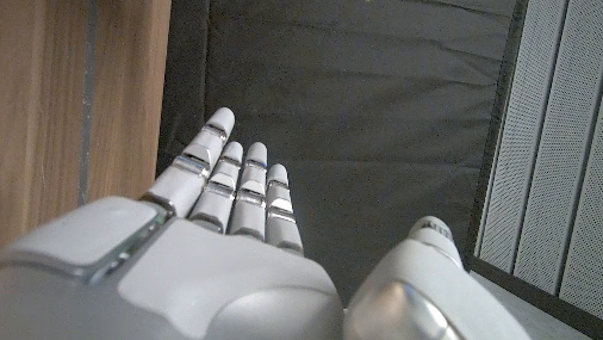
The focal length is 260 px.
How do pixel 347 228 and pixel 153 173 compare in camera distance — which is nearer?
pixel 153 173

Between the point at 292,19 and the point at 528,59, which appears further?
the point at 528,59

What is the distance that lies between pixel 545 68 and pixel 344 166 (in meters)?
1.27

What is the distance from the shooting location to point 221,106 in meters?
0.61

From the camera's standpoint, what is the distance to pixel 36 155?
0.832 feet

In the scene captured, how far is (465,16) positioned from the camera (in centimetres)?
69.2

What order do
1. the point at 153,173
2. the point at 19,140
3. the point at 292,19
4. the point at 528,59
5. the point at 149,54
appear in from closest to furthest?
the point at 19,140
the point at 149,54
the point at 153,173
the point at 292,19
the point at 528,59

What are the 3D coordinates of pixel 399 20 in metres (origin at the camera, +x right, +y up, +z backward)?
(0.233, 0.330, -0.662)

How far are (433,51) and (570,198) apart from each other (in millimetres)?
985

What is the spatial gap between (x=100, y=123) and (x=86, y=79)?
0.200 ft

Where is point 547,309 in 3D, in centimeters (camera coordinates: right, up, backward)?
(101.4, -53.6, -116.8)

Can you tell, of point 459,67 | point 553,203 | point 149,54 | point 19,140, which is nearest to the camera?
point 19,140

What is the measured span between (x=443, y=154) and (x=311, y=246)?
0.41 m

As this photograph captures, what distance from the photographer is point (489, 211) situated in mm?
1501

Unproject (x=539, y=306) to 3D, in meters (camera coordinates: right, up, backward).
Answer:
(1.009, -0.538, -1.201)

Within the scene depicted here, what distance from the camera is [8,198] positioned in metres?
0.23

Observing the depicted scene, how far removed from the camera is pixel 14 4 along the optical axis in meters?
0.21

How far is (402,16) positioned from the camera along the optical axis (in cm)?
66.2

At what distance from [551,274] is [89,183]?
1.63 m

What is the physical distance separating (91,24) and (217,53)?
0.971 ft

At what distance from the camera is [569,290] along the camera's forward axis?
1.12 m

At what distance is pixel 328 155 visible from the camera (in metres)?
0.67
